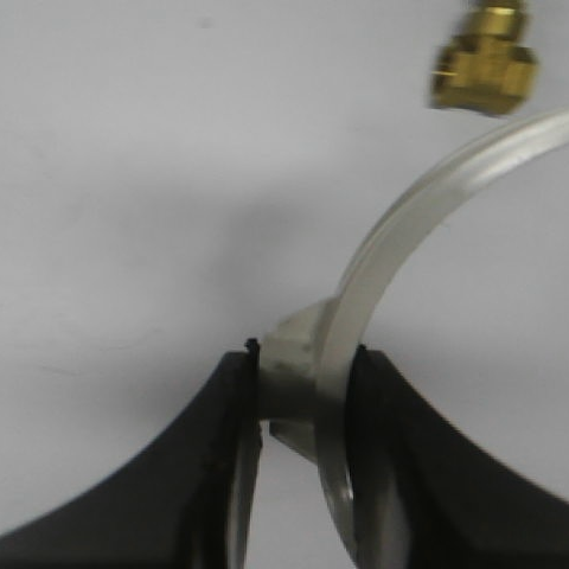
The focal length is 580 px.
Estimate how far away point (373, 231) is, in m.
0.12
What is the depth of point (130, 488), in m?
0.07
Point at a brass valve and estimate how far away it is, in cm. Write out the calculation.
Location: (484, 74)
Opposite edges: (439, 57), (534, 57)
Size in the image = 534 - 439 = 95 px
True size ≈ 3.7 cm
Depth = focal length * true size / size in the image = 580 * 3.7 / 95 = 22.6 cm
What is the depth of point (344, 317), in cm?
11.9
